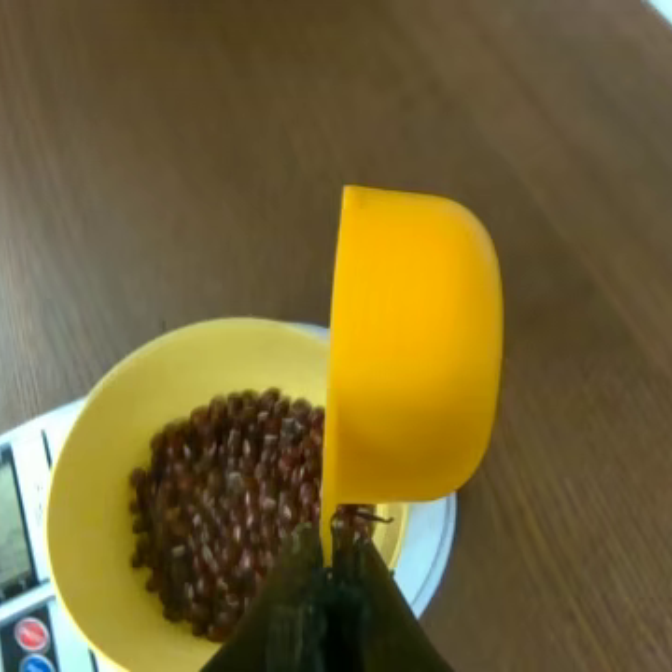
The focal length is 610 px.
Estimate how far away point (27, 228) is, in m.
0.358
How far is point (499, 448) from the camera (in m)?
0.279
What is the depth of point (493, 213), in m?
0.336
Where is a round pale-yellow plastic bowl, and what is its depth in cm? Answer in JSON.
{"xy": [223, 355], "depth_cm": 23.4}
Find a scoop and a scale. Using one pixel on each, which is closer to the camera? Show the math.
Scoop: pixel (419, 292), depth ≈ 10.6 cm
Scale: pixel (12, 633), depth ≈ 24.4 cm
Comparison: 10.6 < 24.4
Closer to the camera: scoop
